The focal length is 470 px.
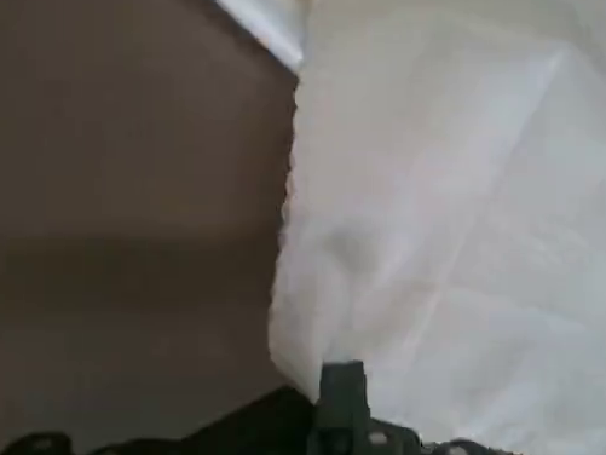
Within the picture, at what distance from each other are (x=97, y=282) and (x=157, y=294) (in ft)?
0.07

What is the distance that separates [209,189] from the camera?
18.0 cm

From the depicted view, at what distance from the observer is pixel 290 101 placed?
0.18 meters

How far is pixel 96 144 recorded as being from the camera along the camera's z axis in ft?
0.56

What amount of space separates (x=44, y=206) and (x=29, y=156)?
0.02 metres

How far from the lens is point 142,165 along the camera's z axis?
174mm

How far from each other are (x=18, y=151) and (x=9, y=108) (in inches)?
0.56

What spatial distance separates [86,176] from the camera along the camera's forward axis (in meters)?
0.17

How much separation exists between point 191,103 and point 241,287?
2.85 inches

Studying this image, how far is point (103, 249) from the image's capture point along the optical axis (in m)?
0.18

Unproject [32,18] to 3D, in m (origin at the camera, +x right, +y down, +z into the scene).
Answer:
(-0.088, -0.068, 0.160)

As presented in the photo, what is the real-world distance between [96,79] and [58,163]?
3.2cm

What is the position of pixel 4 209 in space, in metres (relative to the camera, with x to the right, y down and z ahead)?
(-0.102, -0.006, 0.168)

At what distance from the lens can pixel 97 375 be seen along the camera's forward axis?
183 millimetres

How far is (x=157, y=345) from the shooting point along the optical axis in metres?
0.19

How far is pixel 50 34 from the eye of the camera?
0.16m

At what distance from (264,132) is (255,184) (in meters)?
0.02

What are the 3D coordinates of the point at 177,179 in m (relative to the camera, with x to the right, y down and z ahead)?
(-0.046, -0.018, 0.177)
